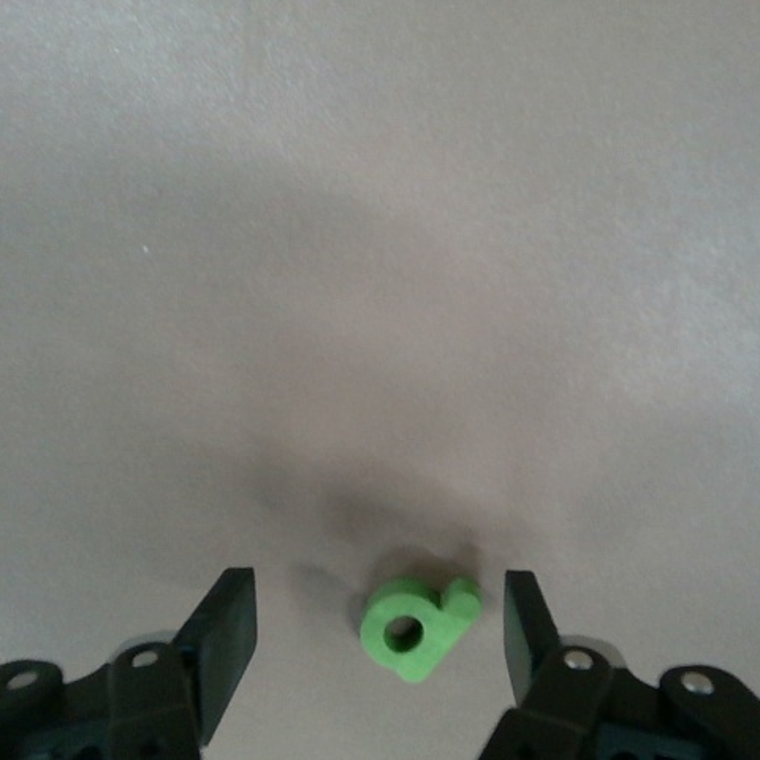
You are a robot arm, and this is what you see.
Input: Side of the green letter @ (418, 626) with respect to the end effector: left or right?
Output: The green letter @ (418, 626)? right.
